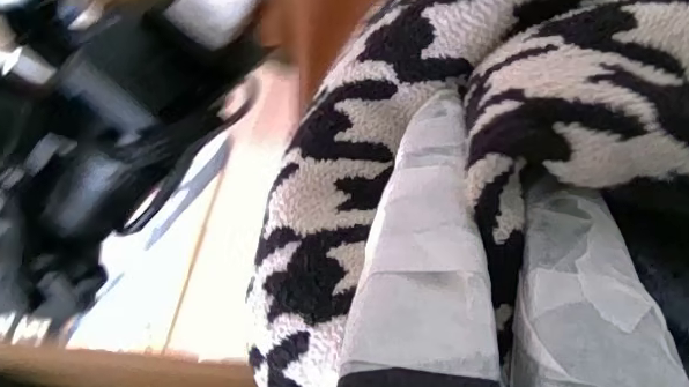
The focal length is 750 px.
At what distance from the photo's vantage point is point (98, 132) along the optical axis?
371mm

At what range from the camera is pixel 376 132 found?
0.15 m

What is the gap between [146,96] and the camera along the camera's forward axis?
0.34 meters

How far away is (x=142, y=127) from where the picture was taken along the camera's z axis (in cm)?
35.2

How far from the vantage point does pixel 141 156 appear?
376 millimetres

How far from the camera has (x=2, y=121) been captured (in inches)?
14.91

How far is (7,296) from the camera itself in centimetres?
43.1

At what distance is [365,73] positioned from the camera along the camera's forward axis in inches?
6.05

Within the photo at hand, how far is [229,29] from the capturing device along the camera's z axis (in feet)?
1.08
